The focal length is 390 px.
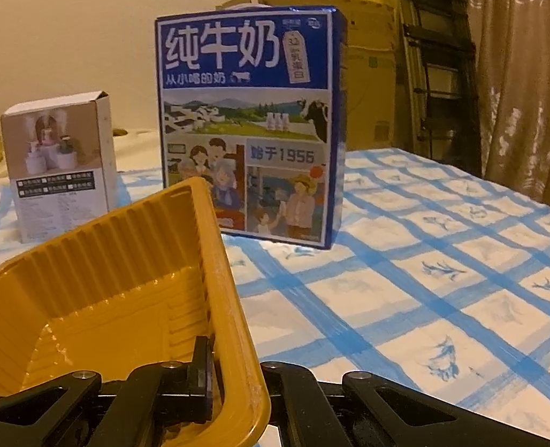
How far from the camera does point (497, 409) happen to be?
0.232m

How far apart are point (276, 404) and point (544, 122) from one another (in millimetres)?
1778

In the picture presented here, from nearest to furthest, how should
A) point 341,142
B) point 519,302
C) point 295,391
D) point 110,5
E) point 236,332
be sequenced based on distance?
point 295,391 < point 236,332 < point 519,302 < point 341,142 < point 110,5

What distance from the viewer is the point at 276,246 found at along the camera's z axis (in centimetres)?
48.0

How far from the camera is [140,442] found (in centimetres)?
5.9

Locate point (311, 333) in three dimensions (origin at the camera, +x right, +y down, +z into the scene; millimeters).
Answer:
(31, 90, 322)

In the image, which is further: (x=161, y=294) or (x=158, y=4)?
(x=158, y=4)

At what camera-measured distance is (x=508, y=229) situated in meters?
0.559

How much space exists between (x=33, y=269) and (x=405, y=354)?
30.5 centimetres

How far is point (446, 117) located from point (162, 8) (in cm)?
122.7

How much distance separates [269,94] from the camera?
43.7 cm

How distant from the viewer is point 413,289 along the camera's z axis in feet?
1.288

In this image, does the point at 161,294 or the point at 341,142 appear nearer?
the point at 161,294

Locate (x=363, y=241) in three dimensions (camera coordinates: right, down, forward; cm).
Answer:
(11.1, 2.2, 49.8)

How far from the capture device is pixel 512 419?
22.1cm

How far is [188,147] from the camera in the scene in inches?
19.25

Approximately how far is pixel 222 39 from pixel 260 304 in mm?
300

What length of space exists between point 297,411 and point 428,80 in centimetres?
169.6

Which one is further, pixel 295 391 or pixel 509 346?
pixel 509 346

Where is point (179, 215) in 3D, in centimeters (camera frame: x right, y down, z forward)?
(-7.0, -0.6, 29.0)

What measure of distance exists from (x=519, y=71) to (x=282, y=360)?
1702 millimetres

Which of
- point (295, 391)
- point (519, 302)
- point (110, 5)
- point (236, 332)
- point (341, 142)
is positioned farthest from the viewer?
point (110, 5)

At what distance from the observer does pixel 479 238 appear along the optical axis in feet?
1.714
